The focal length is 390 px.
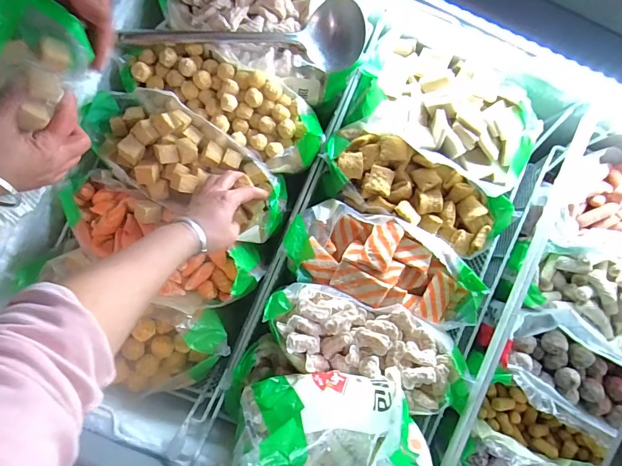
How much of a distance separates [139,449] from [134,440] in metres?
0.013

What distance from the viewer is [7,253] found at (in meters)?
0.516

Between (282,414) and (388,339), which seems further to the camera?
(388,339)

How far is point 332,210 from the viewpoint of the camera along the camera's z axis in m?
0.577

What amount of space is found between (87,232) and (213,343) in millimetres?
232

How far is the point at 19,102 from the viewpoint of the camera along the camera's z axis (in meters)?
0.369

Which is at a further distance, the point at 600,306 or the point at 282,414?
the point at 600,306

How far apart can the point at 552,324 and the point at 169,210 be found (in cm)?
57.2

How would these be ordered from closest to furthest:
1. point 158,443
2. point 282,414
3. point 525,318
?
1. point 282,414
2. point 158,443
3. point 525,318

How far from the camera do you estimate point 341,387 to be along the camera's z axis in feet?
1.559

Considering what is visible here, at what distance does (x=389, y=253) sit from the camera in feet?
1.807

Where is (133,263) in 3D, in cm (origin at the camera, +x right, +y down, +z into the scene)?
(-16.6, 2.9, 36.5)

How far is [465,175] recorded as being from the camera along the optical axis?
569 mm

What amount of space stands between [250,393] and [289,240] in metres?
0.210

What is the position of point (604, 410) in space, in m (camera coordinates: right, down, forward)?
(0.450, 0.273, 0.599)

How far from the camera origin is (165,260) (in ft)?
1.327

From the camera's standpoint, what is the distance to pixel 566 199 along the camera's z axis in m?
0.573

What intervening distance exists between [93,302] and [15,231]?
0.994 feet

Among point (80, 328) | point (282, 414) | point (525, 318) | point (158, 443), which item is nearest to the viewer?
point (80, 328)

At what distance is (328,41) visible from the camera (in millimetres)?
544

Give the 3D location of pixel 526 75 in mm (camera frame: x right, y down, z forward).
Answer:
(301, -220, 545)

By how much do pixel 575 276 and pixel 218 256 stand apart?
0.539m

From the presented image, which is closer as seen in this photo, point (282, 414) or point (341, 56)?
point (282, 414)
